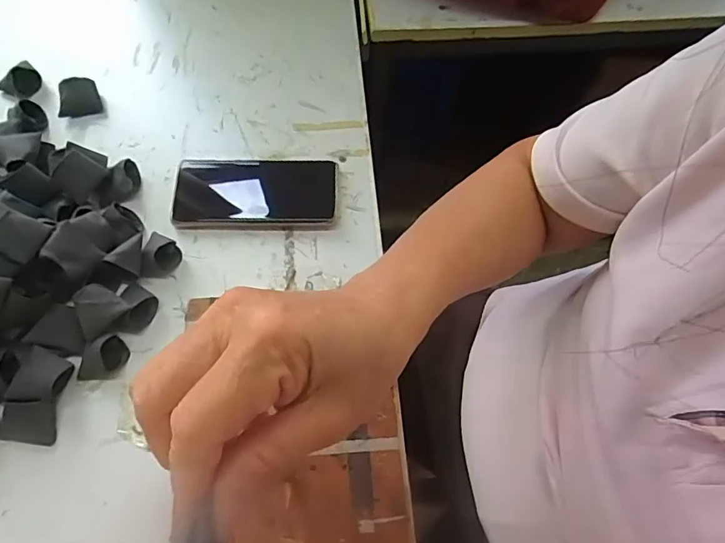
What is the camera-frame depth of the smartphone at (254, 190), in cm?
47.2
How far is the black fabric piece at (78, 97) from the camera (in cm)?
50.2
